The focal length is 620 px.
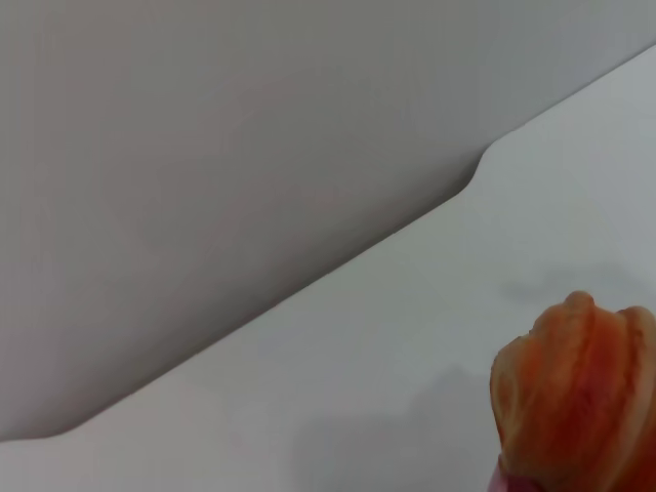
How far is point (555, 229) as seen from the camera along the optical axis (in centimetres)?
42.5

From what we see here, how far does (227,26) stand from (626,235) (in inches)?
11.27

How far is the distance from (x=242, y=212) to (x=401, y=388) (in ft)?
0.469

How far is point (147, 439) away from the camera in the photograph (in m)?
0.379

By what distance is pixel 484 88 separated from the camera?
0.439 meters

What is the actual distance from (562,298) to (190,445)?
0.243 metres

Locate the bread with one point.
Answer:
[578,400]

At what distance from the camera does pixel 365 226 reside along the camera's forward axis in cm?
46.2

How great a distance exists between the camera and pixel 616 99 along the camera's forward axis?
1.623ft

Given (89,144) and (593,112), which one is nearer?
(89,144)

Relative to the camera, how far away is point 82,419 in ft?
1.373

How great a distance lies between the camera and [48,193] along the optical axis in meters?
0.303

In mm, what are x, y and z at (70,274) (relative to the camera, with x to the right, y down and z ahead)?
(-136, 14, 341)

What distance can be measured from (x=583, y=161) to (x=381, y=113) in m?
0.168

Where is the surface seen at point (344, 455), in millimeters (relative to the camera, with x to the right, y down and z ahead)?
(13, 116, 351)

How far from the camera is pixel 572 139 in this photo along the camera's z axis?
0.476 m

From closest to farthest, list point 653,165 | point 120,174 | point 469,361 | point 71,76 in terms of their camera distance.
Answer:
point 71,76, point 120,174, point 469,361, point 653,165

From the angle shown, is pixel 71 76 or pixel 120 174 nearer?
pixel 71 76
